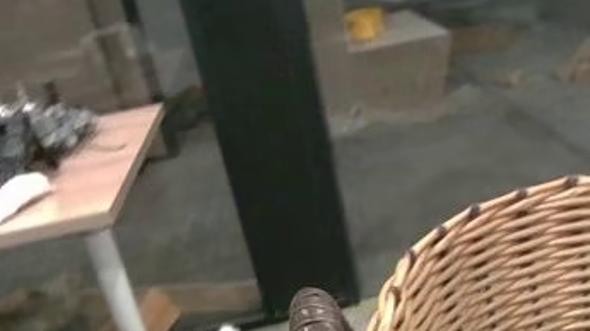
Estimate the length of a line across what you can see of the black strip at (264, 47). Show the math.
True size ≈ 28.8 cm
Opposite edges: (198, 66), (309, 35)
Size in pixels = √((309 − 198)² + (66 − 35)²) = 115 px
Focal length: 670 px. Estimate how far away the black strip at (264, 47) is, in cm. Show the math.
Depth = focal length × true size ÷ size in pixels = 670 × 28.8 ÷ 115 = 167.8 cm
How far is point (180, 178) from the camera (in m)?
1.818
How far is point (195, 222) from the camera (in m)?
1.878
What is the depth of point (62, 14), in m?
1.606
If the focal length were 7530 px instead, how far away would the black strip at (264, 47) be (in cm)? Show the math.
Depth = focal length × true size ÷ size in pixels = 7530 × 28.8 ÷ 115 = 1885.8 cm
